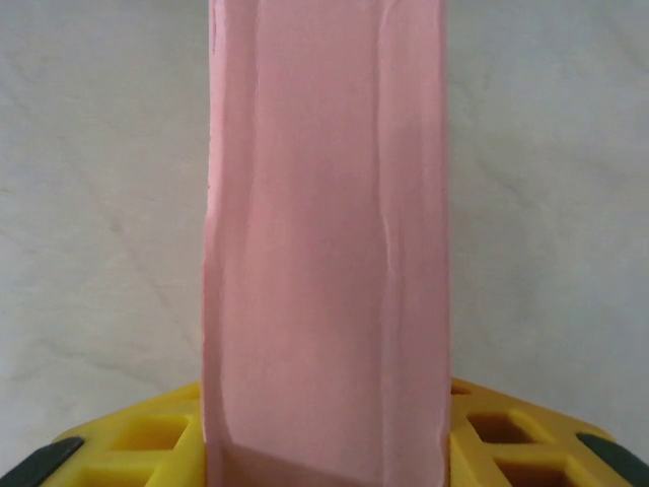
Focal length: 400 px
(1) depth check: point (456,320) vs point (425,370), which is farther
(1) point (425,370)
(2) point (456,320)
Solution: (2) point (456,320)
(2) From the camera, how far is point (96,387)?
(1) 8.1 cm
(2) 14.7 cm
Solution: (2) 14.7 cm
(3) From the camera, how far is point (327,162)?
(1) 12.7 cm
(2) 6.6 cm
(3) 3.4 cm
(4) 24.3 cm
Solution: (2) 6.6 cm
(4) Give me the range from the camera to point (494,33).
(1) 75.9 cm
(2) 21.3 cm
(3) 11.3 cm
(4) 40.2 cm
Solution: (2) 21.3 cm
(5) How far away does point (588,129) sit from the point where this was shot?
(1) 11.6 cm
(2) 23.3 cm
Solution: (2) 23.3 cm
